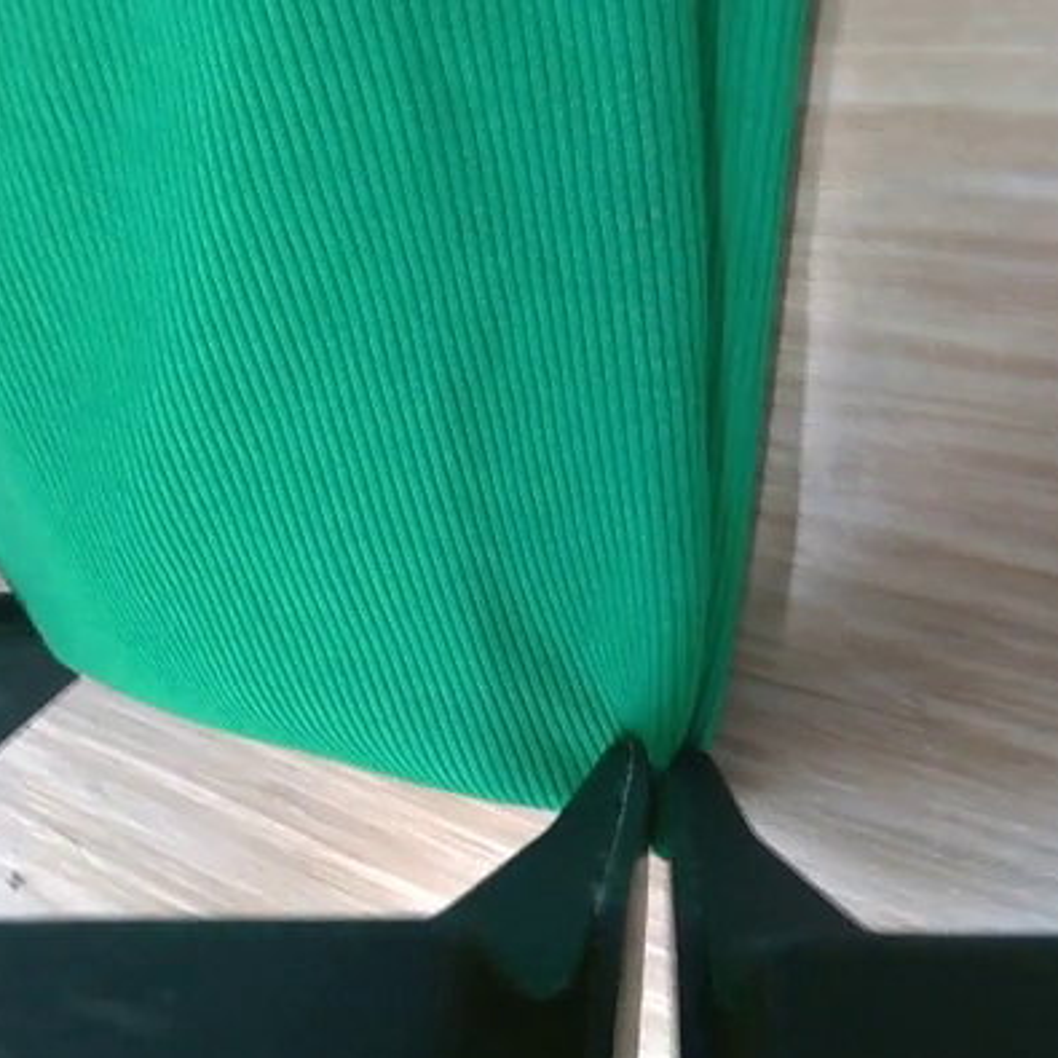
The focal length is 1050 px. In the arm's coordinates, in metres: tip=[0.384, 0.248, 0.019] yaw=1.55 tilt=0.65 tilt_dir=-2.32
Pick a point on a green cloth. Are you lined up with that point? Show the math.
Green cloth: at (322, 336)
Spot straight below the gripper: (668, 754)
Offset right in the image ≈ -0.044 m
Offset up in the image ≈ 0.057 m
Image right, in the arm's axes = (cos(yaw), sin(yaw)) = (cos(1.55), sin(1.55)) = (0.021, 1.000)
Image up, in the arm's axes = (-sin(yaw), cos(yaw)) = (-1.000, 0.021)
Move = offset right * image right + offset up * image up = -0.044 * (0.021, 1.000) + 0.057 * (-1.000, 0.021) = (-0.058, -0.043) m
Target = tip + move = (0.384, 0.248) + (-0.058, -0.043) = (0.326, 0.205) m
Length of the move = sqrt((-0.058)^2 + (-0.043)^2) = 0.072 m
Lined up (within 0.02 m)? 0.072 >= 0.02, so no
